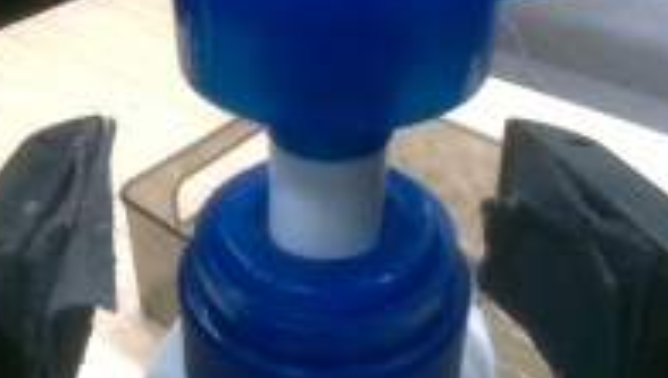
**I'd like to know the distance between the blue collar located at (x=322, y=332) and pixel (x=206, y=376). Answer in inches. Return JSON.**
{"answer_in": 0.7}

